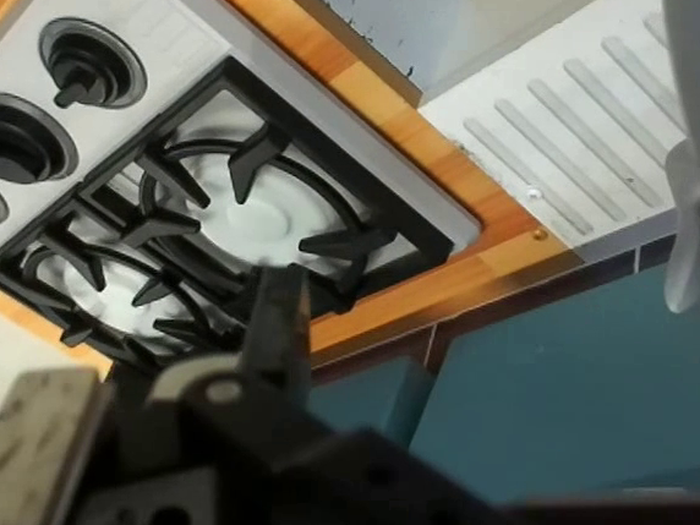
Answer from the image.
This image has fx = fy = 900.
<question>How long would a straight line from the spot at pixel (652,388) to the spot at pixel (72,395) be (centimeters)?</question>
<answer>Straight line: 23.1 centimeters.</answer>
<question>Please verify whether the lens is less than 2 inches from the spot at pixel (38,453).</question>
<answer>No</answer>
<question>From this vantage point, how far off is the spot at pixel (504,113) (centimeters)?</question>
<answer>The spot at pixel (504,113) sits about 38.1 centimeters away.</answer>
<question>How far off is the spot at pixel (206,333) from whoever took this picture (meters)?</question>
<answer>0.548 meters from the camera.</answer>
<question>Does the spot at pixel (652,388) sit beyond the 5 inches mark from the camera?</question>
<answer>Yes</answer>
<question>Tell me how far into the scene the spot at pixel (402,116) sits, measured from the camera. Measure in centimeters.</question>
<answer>39.9 centimeters, roughly.</answer>
